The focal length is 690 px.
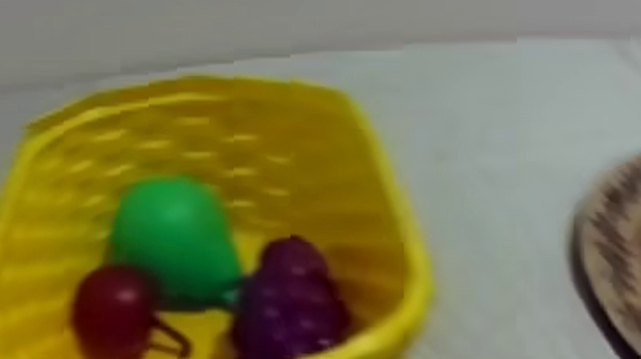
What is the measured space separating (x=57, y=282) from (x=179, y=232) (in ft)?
0.233

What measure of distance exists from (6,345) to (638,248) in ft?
1.166

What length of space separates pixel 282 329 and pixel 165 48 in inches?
17.91

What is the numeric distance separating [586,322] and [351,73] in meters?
0.351

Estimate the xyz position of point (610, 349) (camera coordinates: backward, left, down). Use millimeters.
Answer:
(-338, -157, 89)

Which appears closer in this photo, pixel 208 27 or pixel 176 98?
pixel 176 98

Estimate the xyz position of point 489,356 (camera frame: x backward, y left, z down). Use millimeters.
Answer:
(-345, -89, 92)

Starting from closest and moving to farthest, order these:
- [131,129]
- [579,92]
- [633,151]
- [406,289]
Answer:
[406,289] → [131,129] → [633,151] → [579,92]

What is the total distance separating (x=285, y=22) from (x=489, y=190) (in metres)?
0.308

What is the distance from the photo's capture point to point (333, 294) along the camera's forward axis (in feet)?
1.045

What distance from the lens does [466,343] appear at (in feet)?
1.161

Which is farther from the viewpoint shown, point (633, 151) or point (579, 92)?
point (579, 92)

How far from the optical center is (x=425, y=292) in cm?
23.6

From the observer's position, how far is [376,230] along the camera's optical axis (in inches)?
12.13

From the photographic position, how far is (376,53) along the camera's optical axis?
0.670 meters

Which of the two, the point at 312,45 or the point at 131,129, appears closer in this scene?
the point at 131,129

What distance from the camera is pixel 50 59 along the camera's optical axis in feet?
2.147

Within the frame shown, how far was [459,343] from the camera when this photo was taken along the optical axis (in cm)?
35.4

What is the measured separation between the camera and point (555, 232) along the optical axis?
16.64 inches

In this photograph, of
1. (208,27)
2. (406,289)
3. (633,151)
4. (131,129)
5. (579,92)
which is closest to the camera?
(406,289)

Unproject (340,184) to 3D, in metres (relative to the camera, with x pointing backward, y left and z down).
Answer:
(-0.357, -0.011, 0.003)

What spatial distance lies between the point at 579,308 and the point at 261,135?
20.9 cm

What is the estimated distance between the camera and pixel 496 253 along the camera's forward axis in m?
0.410
